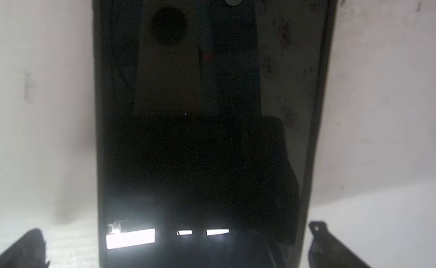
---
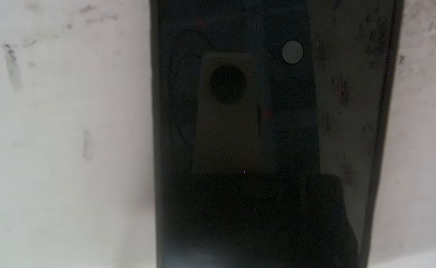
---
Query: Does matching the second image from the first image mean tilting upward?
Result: Yes.
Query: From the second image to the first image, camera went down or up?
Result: Down.
